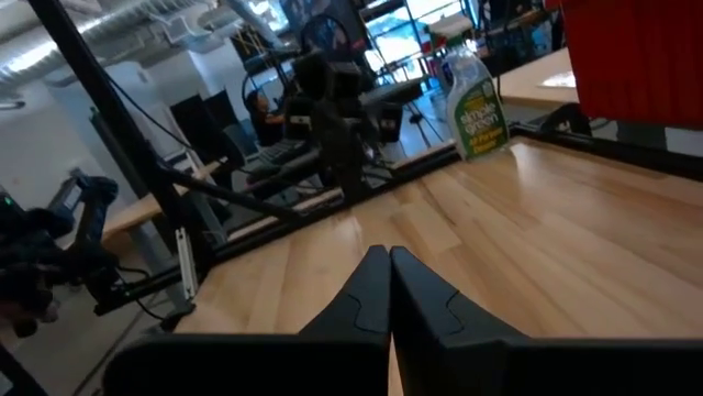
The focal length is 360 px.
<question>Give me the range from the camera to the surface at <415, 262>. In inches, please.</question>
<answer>Somewhere near 3.6 in.</answer>
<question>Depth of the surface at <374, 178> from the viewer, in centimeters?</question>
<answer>About 78.7 cm.</answer>
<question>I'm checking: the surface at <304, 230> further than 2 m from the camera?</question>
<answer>no</answer>
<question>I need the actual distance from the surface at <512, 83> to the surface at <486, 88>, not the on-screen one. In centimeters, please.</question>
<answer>Somewhere around 51.9 cm.</answer>
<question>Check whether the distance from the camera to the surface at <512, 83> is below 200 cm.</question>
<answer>yes</answer>
